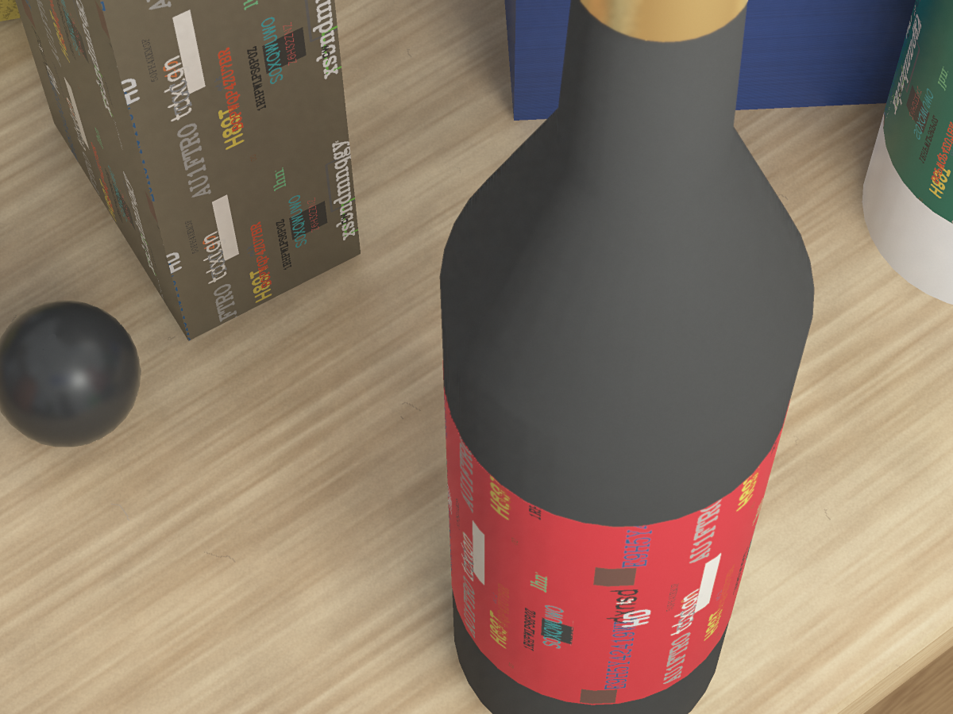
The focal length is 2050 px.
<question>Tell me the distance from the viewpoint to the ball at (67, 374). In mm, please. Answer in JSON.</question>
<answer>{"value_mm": 572}</answer>
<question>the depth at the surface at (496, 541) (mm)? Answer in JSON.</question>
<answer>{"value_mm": 460}</answer>
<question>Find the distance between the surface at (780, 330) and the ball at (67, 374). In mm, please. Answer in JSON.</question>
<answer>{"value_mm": 247}</answer>
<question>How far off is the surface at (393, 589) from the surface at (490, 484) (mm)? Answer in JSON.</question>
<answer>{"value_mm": 153}</answer>
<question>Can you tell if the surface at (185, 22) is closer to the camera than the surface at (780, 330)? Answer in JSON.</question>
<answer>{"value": false}</answer>
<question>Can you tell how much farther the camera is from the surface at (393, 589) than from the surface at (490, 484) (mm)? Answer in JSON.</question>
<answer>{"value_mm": 145}</answer>
